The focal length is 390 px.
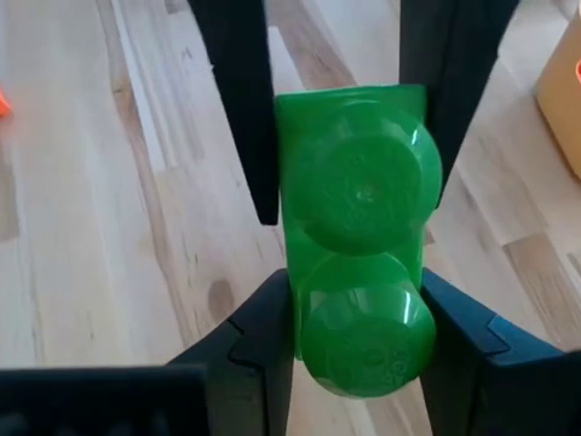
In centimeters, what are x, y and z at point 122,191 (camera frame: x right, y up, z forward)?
(-12.0, 1.9, 28.8)

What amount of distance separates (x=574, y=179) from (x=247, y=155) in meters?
0.311

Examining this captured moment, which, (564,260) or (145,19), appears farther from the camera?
(145,19)

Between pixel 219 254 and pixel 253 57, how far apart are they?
20.2 centimetres

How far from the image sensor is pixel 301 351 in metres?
0.081

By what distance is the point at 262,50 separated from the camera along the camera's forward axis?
0.081 meters

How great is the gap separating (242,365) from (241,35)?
6.3 centimetres

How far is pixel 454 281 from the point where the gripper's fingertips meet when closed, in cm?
18.7

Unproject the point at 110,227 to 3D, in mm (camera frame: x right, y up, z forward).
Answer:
(-124, -6, 278)

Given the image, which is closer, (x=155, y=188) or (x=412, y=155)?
(x=412, y=155)

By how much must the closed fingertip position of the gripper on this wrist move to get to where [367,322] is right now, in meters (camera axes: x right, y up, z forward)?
(-0.001, -0.001, -0.034)

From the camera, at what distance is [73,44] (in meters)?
0.341

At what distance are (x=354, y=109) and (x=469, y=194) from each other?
0.822ft

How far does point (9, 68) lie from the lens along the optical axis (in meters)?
0.330

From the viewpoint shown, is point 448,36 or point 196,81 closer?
point 448,36

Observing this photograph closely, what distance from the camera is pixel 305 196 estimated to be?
75 mm

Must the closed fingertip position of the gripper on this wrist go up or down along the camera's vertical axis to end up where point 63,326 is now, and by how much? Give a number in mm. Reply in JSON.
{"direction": "down", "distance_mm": 49}

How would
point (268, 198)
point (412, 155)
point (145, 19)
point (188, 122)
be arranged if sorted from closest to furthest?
point (412, 155) < point (268, 198) < point (188, 122) < point (145, 19)

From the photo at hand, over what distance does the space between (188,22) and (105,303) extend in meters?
0.250

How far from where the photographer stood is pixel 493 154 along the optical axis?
306 mm

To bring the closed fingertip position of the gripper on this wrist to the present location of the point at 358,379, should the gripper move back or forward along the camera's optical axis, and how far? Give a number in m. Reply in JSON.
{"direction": "back", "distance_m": 0.031}

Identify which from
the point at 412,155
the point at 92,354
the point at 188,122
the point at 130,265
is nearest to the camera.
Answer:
the point at 412,155

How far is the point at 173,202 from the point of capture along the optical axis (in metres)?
0.285

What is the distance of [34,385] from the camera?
0.123ft

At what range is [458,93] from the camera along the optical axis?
8.7 cm

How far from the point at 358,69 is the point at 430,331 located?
301mm

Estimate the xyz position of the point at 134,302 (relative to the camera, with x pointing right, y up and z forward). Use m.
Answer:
(-0.100, -0.054, 0.258)
